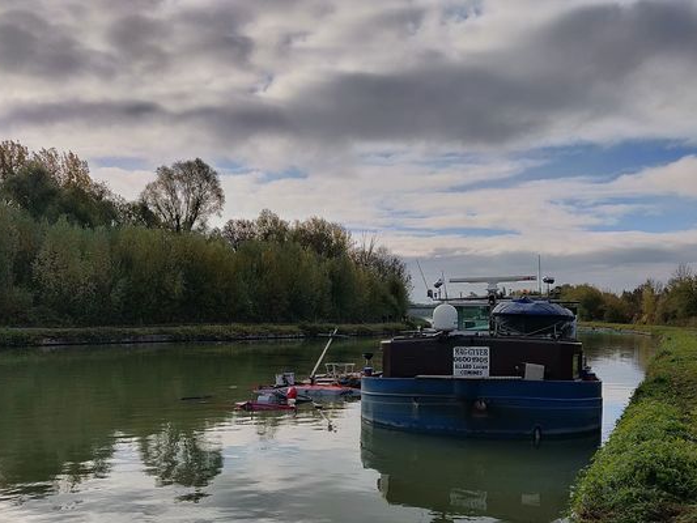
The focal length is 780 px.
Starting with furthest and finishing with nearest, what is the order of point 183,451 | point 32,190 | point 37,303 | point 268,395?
point 32,190 > point 37,303 > point 268,395 > point 183,451

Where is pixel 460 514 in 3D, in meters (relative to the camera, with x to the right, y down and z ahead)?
(1.70, 3.82, 11.87)

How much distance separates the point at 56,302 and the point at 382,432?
48.5m

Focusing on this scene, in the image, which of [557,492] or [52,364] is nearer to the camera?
[557,492]

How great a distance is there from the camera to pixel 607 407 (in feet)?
82.2

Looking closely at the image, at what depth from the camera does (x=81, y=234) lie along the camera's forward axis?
6497cm

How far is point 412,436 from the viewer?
18.1 m

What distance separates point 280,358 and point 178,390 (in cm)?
1788

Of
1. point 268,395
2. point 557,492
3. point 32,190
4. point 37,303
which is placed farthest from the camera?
point 32,190

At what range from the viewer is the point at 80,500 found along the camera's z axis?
12.1m

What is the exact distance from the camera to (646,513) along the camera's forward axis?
8497 mm

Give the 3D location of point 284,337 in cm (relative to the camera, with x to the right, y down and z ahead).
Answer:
(-609, 728, 7447)

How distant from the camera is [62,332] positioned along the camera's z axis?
5484 centimetres

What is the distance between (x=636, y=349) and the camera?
57779 mm

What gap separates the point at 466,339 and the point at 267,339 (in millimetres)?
54291

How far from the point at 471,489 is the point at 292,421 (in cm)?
836

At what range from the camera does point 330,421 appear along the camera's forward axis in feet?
70.1

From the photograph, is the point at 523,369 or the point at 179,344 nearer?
the point at 523,369

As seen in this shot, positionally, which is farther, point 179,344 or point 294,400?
point 179,344

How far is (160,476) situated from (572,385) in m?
9.18

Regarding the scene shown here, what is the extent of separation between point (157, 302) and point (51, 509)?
60.3 meters

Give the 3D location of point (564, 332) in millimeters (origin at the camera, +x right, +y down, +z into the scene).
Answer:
(5767, 1906, 21063)

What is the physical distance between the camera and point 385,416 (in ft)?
62.0
